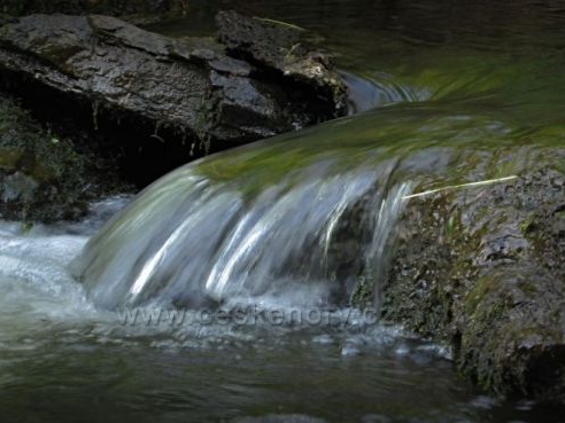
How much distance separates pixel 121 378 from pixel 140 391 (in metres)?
0.14

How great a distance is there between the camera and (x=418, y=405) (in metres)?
3.17

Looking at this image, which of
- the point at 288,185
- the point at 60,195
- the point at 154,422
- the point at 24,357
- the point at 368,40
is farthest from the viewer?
the point at 368,40

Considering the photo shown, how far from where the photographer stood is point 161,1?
8.96 metres

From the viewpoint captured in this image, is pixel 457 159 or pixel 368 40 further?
pixel 368 40

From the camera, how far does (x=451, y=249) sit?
3.63 meters

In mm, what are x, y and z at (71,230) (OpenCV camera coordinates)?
(-1143, 106, 5432)

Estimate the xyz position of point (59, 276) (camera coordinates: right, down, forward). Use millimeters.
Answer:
(-1016, 298, 4552)

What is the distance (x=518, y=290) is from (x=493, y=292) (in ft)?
0.28

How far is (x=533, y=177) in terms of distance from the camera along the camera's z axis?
12.1 ft

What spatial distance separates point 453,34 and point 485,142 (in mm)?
3510

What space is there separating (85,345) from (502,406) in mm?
1513

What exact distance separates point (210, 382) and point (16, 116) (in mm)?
3163

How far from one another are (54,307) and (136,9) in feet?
17.4

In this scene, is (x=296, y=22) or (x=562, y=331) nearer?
(x=562, y=331)

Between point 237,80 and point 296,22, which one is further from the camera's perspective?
point 296,22

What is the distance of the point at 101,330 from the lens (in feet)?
12.7

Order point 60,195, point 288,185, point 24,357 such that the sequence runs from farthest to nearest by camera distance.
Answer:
1. point 60,195
2. point 288,185
3. point 24,357

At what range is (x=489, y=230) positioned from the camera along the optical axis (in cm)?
355

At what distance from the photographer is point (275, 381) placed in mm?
3342

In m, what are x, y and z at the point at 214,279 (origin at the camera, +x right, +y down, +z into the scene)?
(-0.28, 0.28, 4.15)

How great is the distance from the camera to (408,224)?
12.5ft

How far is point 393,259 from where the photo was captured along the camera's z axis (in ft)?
12.6
